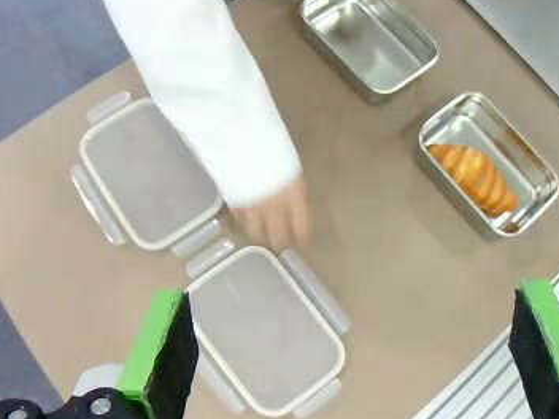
If the photo were rotated a quarter turn clockwise, would the golden croissant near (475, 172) end up nearer the bottom or top? Bottom
If we cropped this photo down to only its left half, would the golden croissant still be in it? No
If someone blew on the metal loaf pan near (472, 123) from the side facing away from the middle of the photo, which way would it drift in the image, right or left? Left
If the robot turns its camera a little to the right, does the metal loaf pan near (472, 123) move toward the middle of the view? Yes
